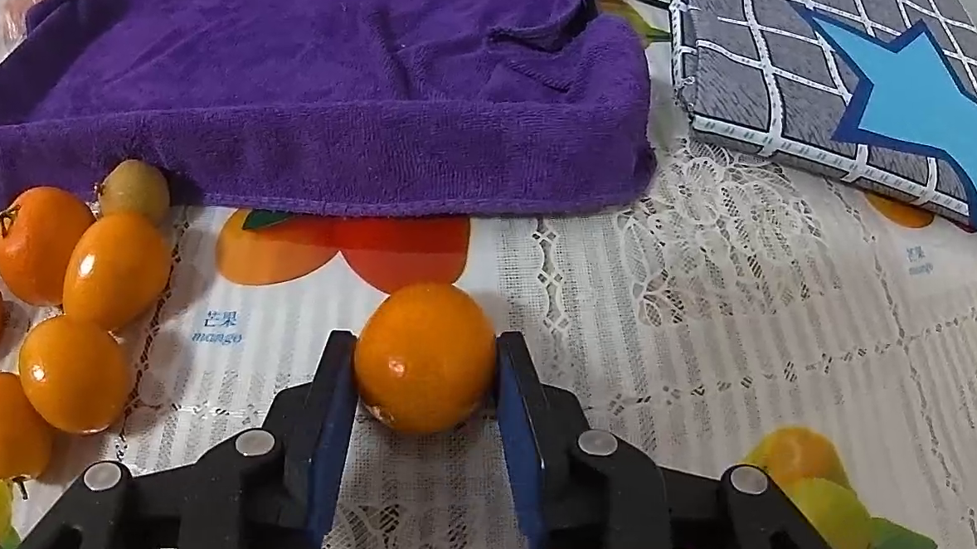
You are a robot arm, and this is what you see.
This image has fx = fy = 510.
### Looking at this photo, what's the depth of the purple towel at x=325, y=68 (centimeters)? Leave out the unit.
21.7

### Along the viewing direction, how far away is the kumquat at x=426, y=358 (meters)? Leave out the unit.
0.102

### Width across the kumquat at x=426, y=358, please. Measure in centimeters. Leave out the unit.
3.1

